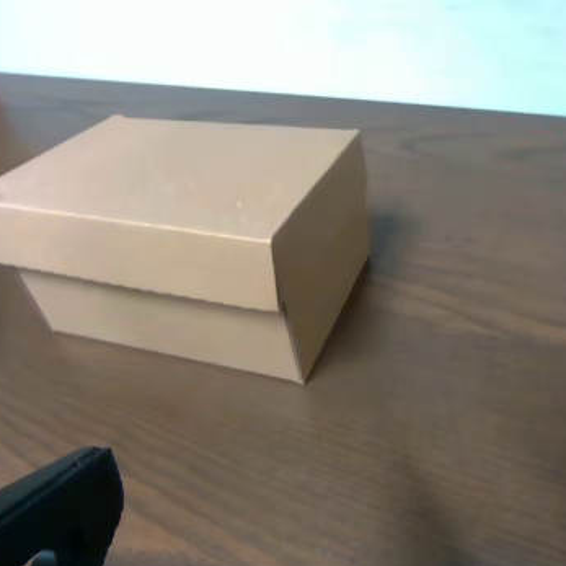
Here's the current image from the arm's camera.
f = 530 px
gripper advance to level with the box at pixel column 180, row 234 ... 0.169 m
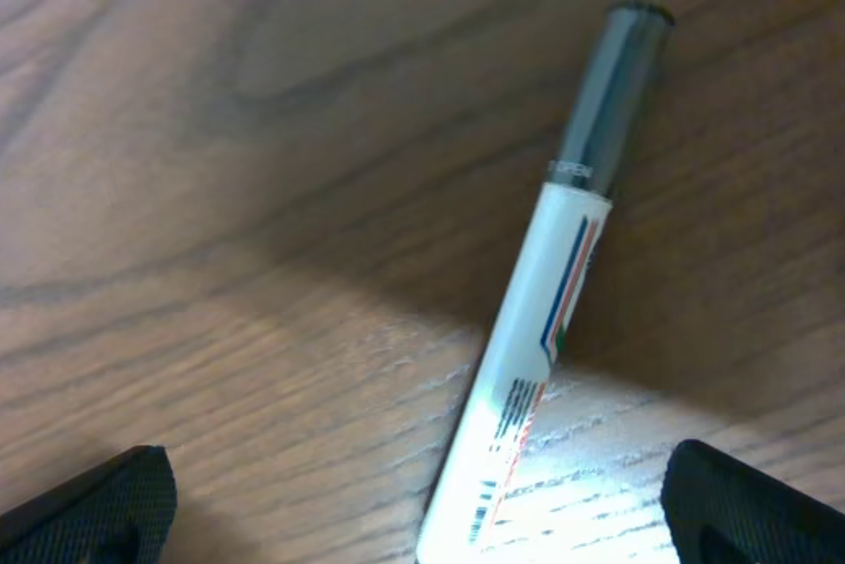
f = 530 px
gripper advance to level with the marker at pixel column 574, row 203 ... 0.035 m
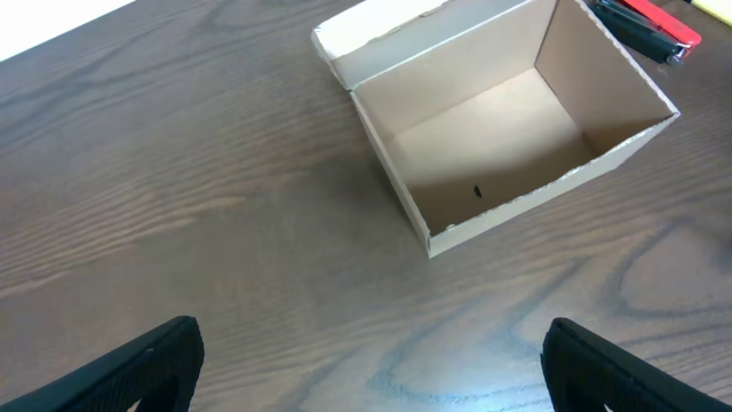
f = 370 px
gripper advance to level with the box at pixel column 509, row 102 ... 0.315 m
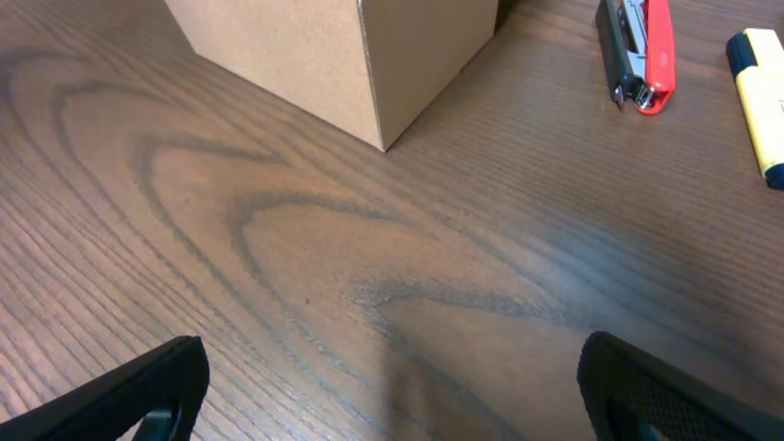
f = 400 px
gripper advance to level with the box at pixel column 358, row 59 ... 0.131 m
